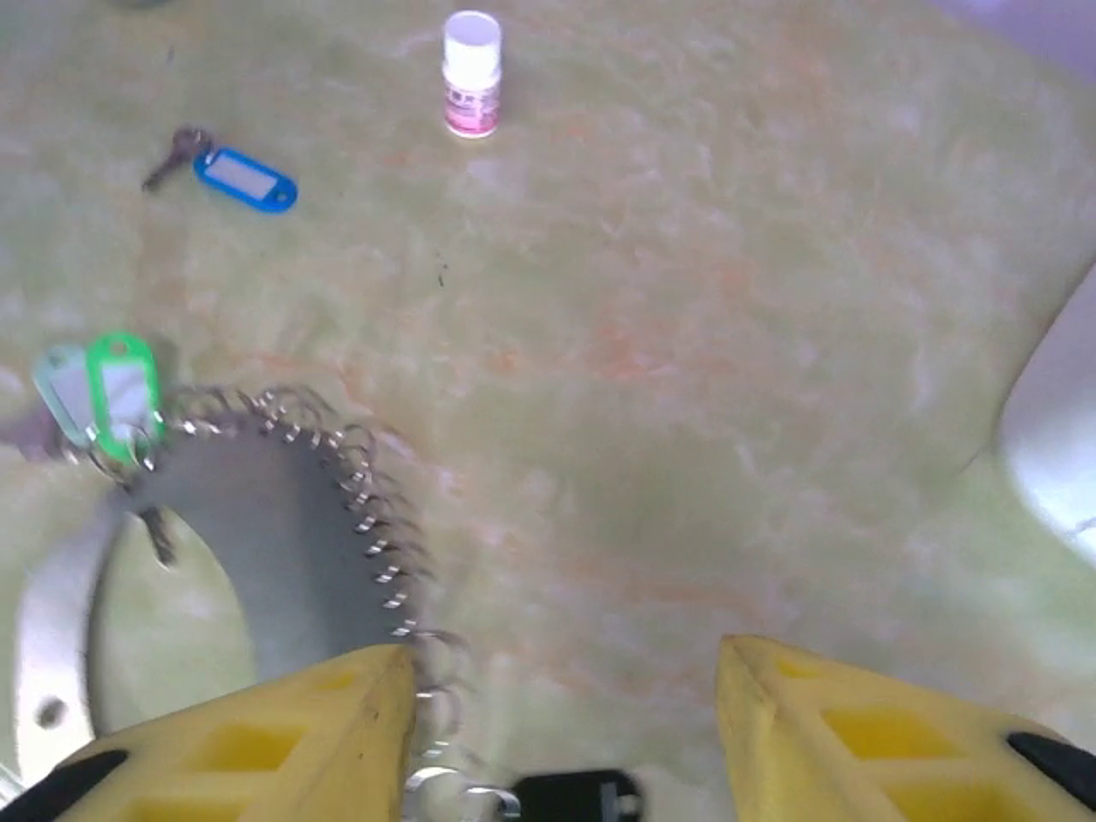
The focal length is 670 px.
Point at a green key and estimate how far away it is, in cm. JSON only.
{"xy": [117, 391], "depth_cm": 24.8}
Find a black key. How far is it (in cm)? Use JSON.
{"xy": [574, 797], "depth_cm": 22.1}
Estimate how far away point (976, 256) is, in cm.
34.5
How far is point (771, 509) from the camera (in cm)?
27.2
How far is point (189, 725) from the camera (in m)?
0.07
